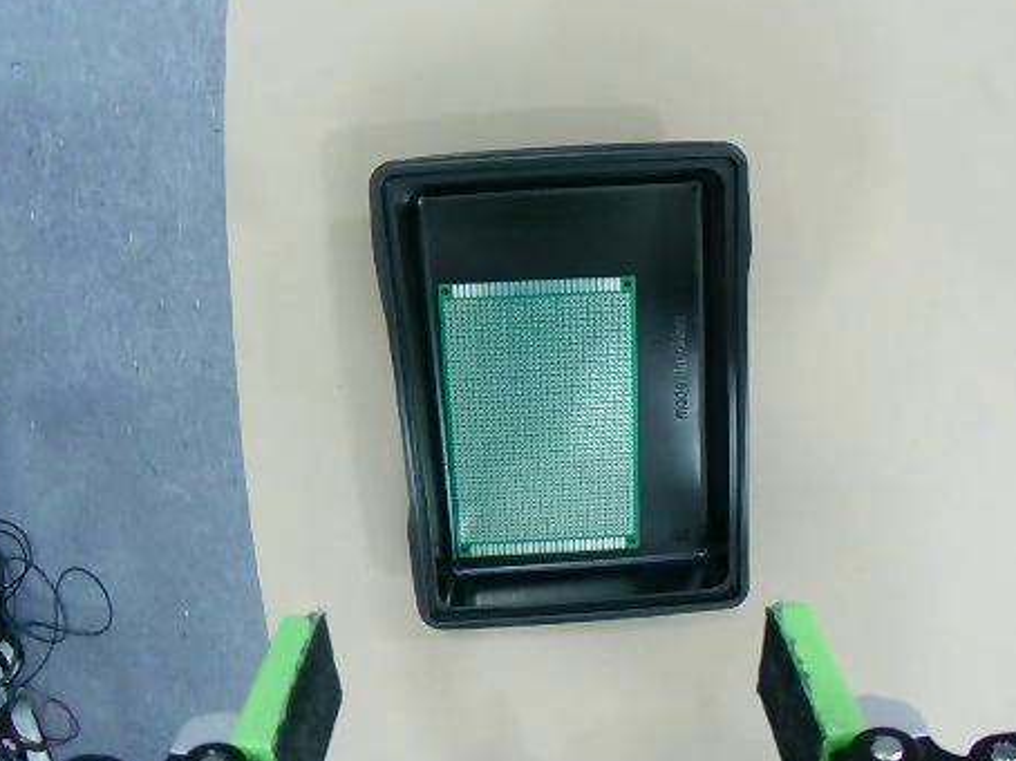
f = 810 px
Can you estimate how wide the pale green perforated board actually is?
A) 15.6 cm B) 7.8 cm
B) 7.8 cm
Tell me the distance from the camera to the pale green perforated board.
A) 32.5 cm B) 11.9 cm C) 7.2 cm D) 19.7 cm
A) 32.5 cm
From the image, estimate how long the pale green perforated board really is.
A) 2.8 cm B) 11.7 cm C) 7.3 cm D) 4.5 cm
B) 11.7 cm
